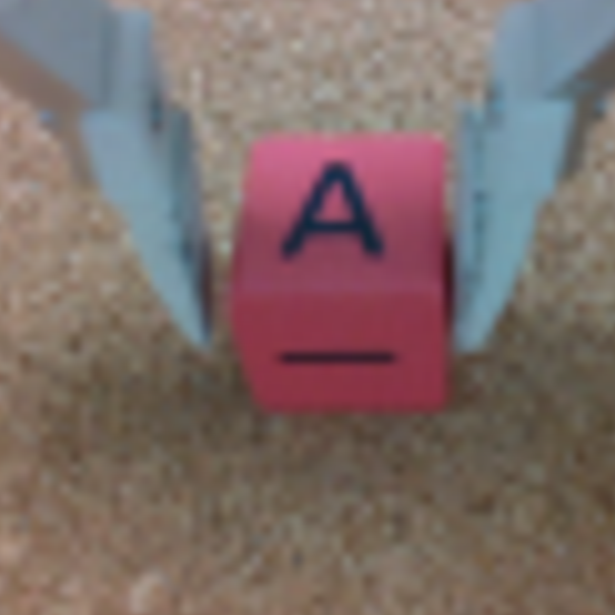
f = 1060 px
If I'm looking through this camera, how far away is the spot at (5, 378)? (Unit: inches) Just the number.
7.9
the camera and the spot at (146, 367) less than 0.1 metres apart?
Nope.
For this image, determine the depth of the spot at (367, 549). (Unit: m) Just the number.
0.170
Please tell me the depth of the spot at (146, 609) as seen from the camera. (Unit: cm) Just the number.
16.8
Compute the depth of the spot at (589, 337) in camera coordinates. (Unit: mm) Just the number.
191
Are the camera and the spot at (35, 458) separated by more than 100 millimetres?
Yep.
